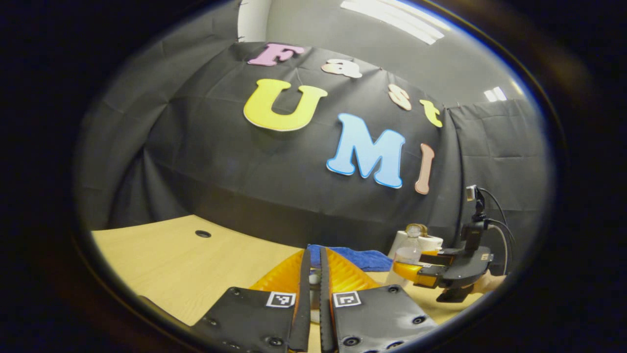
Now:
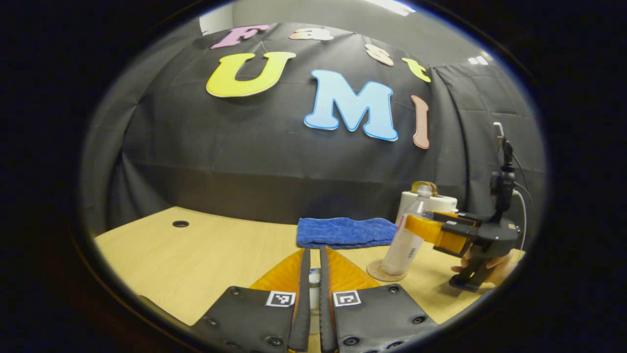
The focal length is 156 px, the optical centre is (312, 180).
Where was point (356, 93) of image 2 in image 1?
[373, 141]
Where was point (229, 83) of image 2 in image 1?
[265, 113]
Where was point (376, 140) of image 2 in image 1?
[383, 187]
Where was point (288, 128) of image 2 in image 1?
[312, 167]
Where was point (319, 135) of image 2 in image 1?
[337, 178]
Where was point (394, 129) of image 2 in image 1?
[399, 177]
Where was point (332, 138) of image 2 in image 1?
[347, 181]
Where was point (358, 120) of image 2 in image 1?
[371, 168]
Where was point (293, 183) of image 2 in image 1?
[309, 215]
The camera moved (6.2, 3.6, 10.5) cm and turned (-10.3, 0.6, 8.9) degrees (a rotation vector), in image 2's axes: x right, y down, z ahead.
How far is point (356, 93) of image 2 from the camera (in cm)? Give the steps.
Same point in image 1: (373, 141)
Lens distortion: too large to triangulate
Estimated depth ≈ 54.9 cm
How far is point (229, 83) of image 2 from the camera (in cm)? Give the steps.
Same point in image 1: (265, 113)
Lens distortion: too large to triangulate
Estimated depth ≈ 45.5 cm
